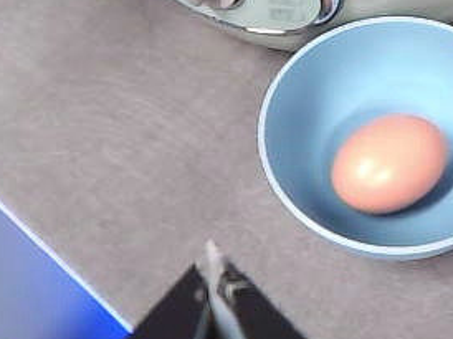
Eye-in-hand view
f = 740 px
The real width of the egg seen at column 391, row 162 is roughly 2 inches.
